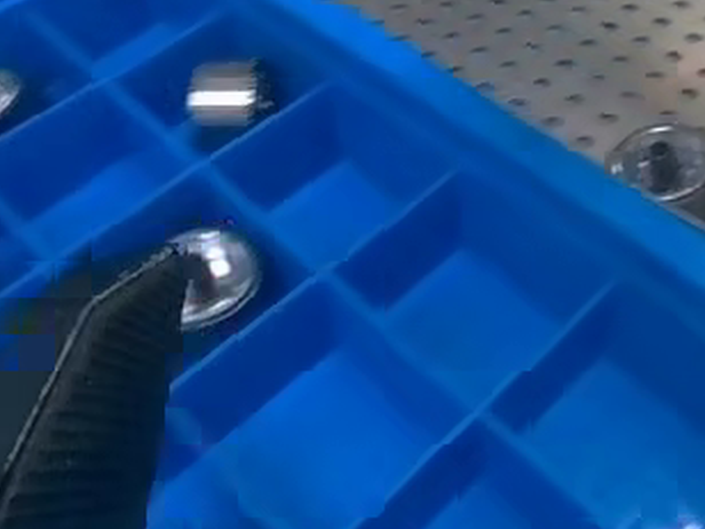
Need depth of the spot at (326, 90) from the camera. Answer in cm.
Roughly 29.6 cm from the viewpoint.
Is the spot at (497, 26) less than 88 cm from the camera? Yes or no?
Yes.
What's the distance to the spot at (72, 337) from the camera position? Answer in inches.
It's about 3.0 in away.
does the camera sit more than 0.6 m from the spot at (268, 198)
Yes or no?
No.
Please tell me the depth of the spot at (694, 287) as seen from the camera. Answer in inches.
About 8.5 in from the camera.
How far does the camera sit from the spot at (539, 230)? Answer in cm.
Around 25.0 cm.
